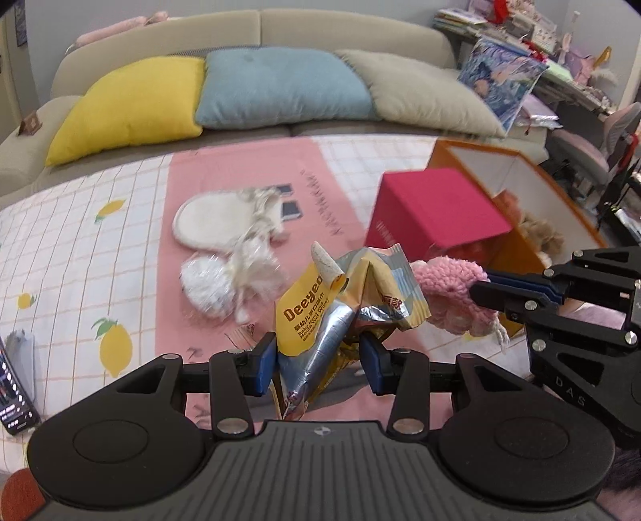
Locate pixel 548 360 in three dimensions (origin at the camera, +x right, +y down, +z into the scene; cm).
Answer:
(9.9, 4.0, 9.7)

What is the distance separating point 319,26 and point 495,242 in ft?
4.014

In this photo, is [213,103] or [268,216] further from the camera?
[213,103]

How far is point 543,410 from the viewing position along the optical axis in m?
0.053

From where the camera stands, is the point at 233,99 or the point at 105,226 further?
the point at 233,99

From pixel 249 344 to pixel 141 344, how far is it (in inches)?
4.95

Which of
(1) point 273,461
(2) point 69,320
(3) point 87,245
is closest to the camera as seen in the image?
(1) point 273,461

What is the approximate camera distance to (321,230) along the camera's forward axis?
41.2 cm

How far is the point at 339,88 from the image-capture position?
1.982 ft

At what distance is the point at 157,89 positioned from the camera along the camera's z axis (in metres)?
0.516

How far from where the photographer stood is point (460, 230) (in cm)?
26.7

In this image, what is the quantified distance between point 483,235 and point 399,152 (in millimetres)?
378

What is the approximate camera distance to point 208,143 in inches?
22.21

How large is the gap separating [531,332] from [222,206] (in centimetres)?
40.7

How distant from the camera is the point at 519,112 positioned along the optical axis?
78.3 cm

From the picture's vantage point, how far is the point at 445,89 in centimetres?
67.0

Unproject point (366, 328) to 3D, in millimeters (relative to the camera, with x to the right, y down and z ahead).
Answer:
(20, 27, 133)
